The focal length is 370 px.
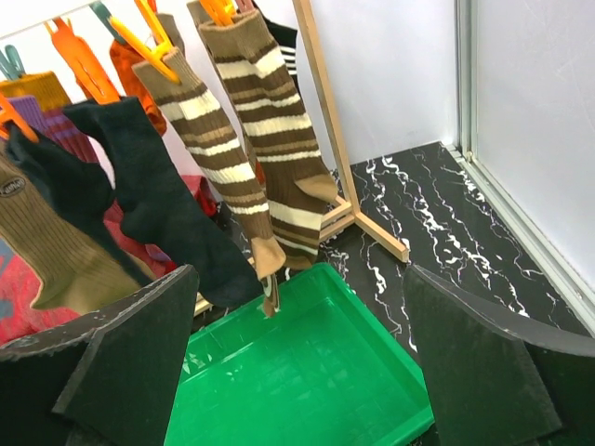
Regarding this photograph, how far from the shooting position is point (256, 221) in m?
0.336

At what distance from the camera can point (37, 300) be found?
38.4 centimetres

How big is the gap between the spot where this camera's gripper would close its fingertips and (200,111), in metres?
0.191

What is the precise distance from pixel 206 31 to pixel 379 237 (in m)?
0.387

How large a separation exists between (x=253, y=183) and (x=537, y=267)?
40.4 centimetres

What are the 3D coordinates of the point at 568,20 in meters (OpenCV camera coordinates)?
(0.304, -0.235, 0.411)

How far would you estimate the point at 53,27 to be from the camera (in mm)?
501

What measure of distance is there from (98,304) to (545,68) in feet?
2.063

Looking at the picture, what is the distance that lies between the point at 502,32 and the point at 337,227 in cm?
39.0

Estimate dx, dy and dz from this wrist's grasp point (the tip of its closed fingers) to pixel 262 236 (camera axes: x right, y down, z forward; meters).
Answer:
(-0.034, -0.011, 0.190)

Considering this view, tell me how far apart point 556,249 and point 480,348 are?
52.5 centimetres

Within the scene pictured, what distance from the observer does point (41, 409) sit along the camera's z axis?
0.205 ft

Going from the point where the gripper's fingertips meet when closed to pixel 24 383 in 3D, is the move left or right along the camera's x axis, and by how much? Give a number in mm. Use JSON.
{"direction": "left", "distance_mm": 43}

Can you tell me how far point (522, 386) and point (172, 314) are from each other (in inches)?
3.99

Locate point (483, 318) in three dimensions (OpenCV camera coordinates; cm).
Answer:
(4.4, 2.2, 8.8)

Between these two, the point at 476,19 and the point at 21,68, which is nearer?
the point at 21,68

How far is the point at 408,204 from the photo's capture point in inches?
25.69

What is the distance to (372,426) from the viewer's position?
389mm

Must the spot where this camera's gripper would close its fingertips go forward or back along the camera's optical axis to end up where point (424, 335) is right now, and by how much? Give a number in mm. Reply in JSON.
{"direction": "back", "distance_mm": 25}

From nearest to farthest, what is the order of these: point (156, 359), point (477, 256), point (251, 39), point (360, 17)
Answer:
point (156, 359), point (251, 39), point (477, 256), point (360, 17)

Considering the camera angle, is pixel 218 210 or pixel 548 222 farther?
pixel 218 210

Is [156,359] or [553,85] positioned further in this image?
[553,85]

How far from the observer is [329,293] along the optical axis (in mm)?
526

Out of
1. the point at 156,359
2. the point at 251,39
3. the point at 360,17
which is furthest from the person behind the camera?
the point at 360,17

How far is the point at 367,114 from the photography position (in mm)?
741

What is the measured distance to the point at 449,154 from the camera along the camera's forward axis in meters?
0.733

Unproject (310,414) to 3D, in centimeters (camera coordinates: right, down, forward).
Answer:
(1.1, 21.7, 41.8)
